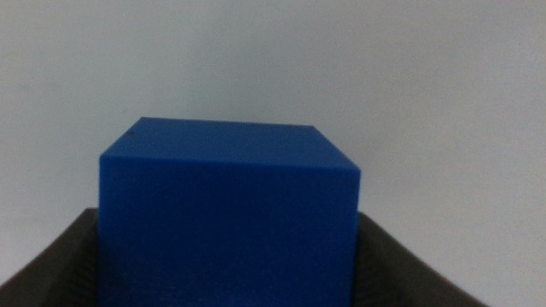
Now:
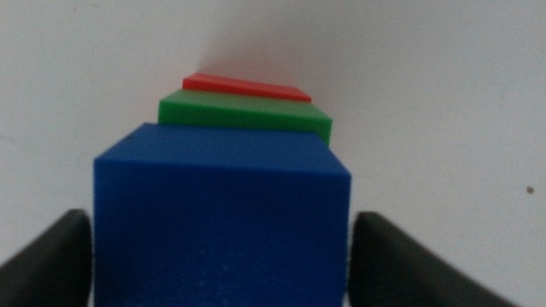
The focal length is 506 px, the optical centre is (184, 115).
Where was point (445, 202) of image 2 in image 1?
out of view
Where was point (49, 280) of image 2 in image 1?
on the gripper
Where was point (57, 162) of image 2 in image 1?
out of view
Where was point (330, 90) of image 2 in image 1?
out of view
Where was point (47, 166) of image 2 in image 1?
out of view
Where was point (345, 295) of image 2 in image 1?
on the gripper
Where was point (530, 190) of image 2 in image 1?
out of view
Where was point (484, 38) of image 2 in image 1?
out of view
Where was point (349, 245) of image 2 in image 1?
on the gripper
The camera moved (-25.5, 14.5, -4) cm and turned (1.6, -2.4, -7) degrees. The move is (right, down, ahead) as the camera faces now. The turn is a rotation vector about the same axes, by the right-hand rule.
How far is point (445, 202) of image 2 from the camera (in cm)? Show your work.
Match in image 1: out of view, so can't triangulate
Estimated depth ≈ 23.0 cm
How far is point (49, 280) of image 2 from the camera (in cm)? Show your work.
Match in image 1: it moves with the camera, so can't triangulate
Estimated depth ≈ 8.7 cm
